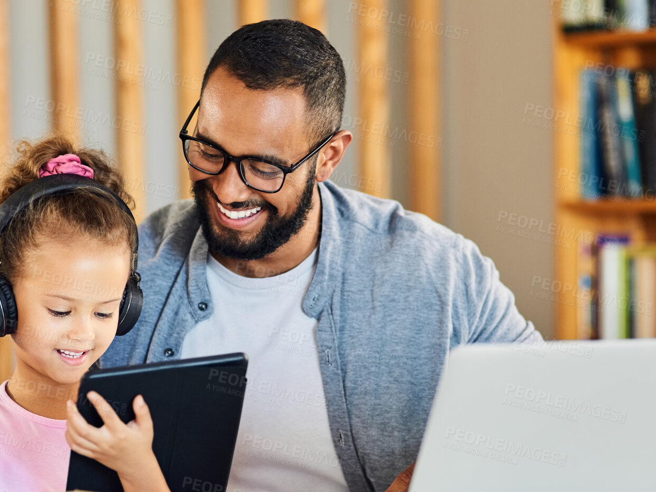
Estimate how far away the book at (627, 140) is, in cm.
232.0
